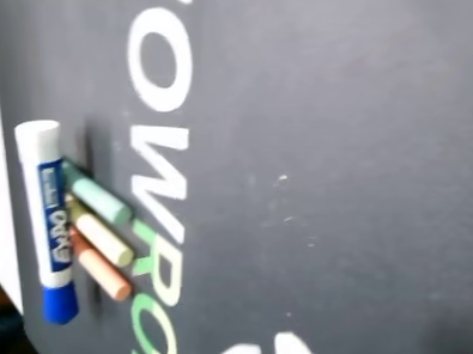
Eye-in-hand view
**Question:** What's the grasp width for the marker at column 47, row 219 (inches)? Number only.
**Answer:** 0.7

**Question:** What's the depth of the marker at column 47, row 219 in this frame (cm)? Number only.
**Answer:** 21.4

